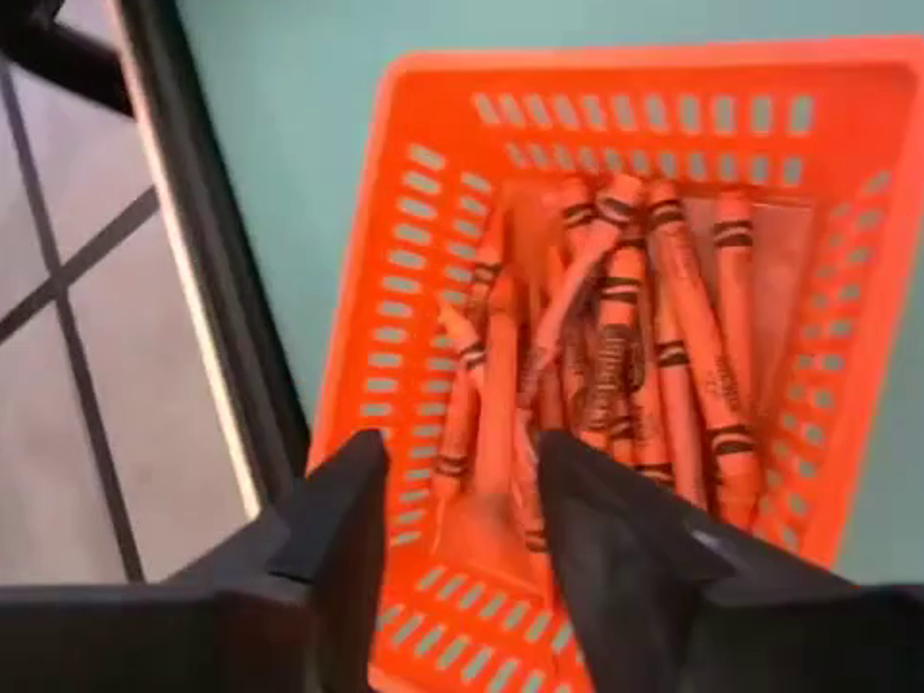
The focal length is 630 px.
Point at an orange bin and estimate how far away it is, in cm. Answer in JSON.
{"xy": [842, 183], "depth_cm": 16.5}
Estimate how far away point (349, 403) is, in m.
0.20
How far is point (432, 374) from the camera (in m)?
0.22
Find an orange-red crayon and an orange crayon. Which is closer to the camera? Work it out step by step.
Orange-red crayon: pixel (734, 451), depth ≈ 17.3 cm
Orange crayon: pixel (464, 337), depth ≈ 21.4 cm
Comparison: 17.3 < 21.4
Closer: orange-red crayon
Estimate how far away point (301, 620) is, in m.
0.05
